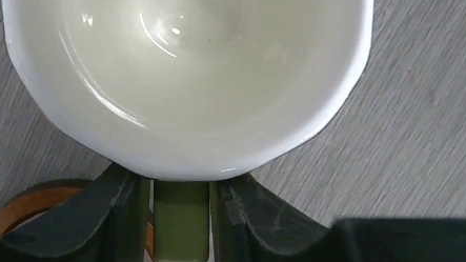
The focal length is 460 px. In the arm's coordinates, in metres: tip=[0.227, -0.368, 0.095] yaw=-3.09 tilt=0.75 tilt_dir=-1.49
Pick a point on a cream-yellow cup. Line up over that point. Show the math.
Cream-yellow cup: pixel (186, 3)
Where the gripper would land: (177, 155)
Offset right in the image ≈ 0.003 m
Offset up in the image ≈ 0.046 m
Image right, in the arm's axes = (cos(yaw), sin(yaw)) = (cos(-3.09), sin(-3.09)) = (-0.999, -0.052)
Image up, in the arm's axes = (-sin(yaw), cos(yaw)) = (0.052, -0.999)
Move = offset right · image right + offset up · image up = 0.003 · (-0.999, -0.052) + 0.046 · (0.052, -0.999) = (-0.001, -0.046) m
New position = tip + move = (0.227, -0.368) + (-0.001, -0.046) = (0.226, -0.414) m
Length of the move = √((-0.001)² + (-0.046)²) = 0.046 m
Lined up already (within 0.02 m)? 0.046 ≥ 0.02, so no
